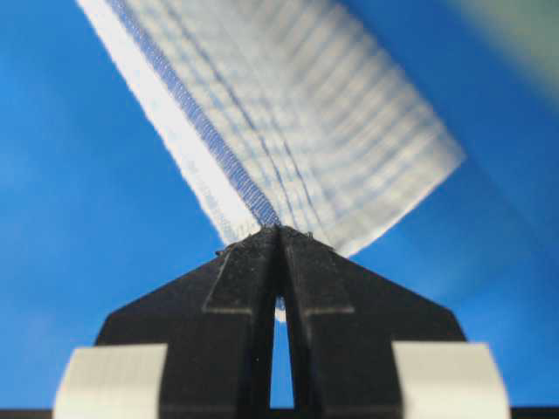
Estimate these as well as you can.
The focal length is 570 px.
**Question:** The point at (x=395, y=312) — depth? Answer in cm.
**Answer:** It's 8.8 cm away.

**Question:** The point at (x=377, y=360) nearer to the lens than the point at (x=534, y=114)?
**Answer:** yes

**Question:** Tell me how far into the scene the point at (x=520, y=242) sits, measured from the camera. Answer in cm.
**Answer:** Close to 34.4 cm.

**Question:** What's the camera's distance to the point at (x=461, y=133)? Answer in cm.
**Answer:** Around 35.3 cm.

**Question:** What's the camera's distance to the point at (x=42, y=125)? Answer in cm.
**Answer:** Maybe 34.4 cm.

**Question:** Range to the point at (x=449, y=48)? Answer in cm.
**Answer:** It's about 36.4 cm away.

